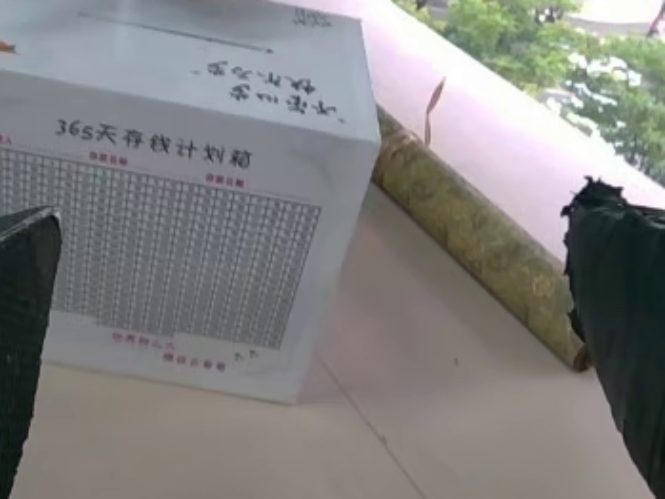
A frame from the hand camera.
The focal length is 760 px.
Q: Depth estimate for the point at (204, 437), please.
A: around 12.7 inches
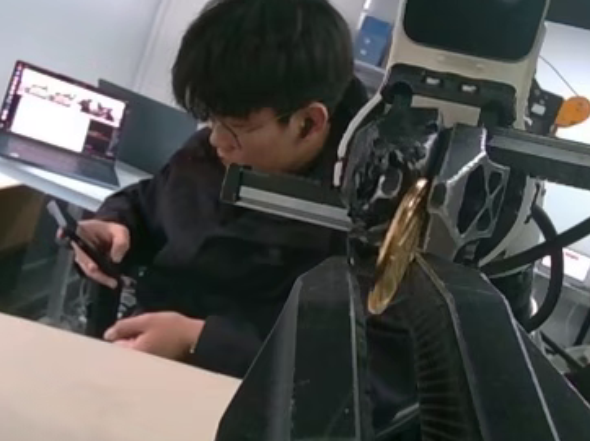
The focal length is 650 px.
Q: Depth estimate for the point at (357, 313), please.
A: around 3.1 inches
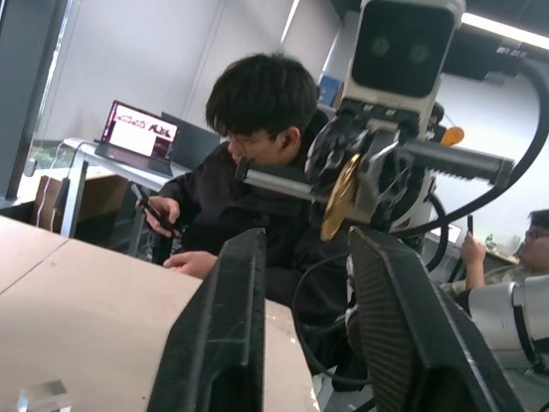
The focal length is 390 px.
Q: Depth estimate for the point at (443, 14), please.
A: around 6.6 inches
